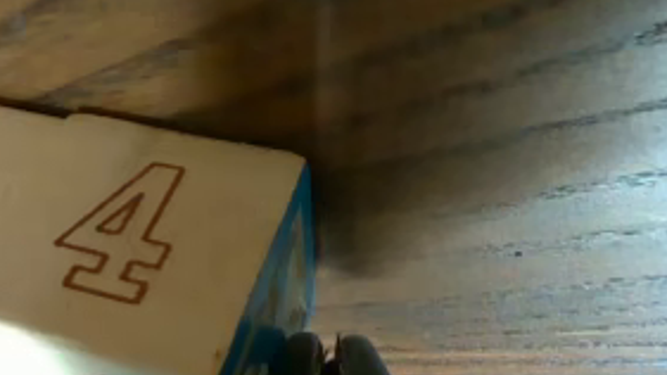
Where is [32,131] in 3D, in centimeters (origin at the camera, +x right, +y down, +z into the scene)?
(-3.7, -0.7, 9.3)

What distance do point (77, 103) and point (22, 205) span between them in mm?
14

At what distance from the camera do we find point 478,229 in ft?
0.30

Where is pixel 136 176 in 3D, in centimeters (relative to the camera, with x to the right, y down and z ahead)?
(-2.2, -0.1, 8.8)

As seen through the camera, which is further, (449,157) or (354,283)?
(354,283)

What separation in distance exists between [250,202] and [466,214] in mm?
25

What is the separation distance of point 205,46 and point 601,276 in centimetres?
5.3

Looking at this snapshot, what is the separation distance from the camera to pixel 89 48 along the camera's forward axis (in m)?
0.09

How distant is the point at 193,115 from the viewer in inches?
3.53

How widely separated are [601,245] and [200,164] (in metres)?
0.05

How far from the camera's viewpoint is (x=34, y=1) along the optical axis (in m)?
0.08

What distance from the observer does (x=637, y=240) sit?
8.7 centimetres

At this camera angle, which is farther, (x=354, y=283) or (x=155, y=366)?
(x=354, y=283)

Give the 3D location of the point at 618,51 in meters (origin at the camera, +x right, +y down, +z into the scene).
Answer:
(0.026, -0.012, 0.068)

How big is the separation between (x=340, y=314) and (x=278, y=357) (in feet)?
0.09

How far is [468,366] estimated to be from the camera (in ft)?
0.38

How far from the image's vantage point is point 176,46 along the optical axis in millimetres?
82

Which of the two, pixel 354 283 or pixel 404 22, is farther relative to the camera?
pixel 354 283

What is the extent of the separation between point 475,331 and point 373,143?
0.121 ft

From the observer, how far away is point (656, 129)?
0.242ft

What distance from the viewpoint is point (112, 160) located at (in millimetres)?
90
